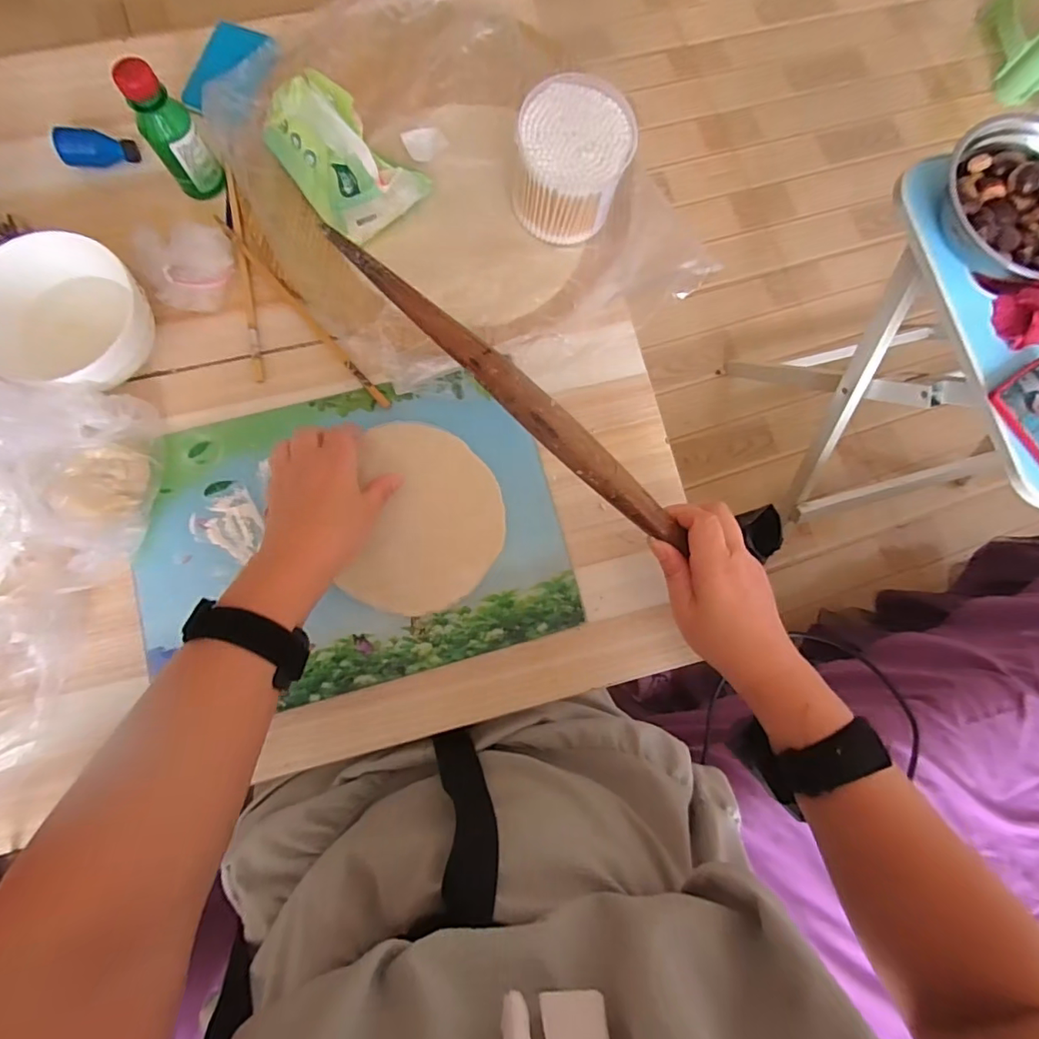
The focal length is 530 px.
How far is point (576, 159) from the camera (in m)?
0.418
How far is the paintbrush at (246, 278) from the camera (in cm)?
47.4
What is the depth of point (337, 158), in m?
0.419
